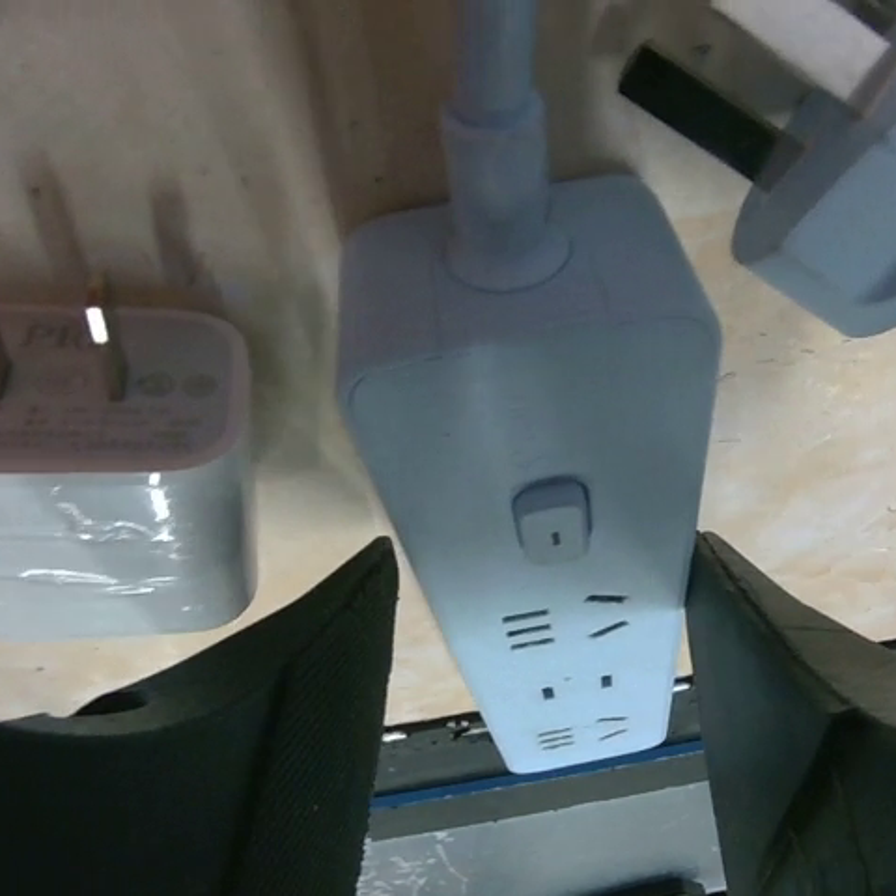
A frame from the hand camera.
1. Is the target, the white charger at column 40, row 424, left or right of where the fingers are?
Left.
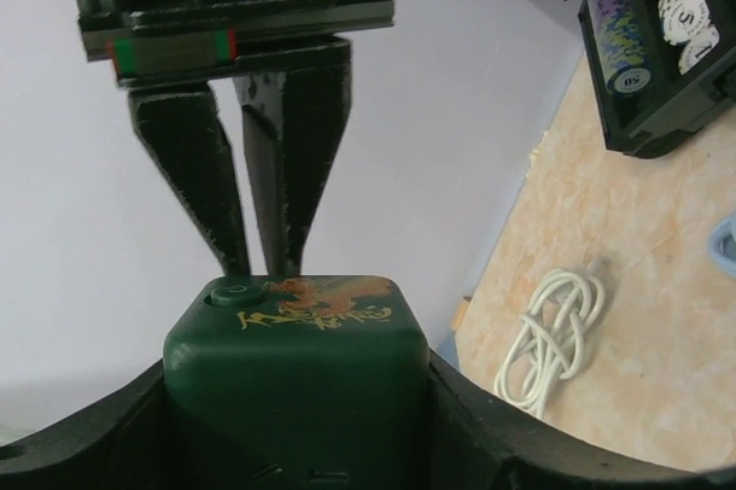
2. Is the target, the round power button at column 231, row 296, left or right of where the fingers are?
Left.
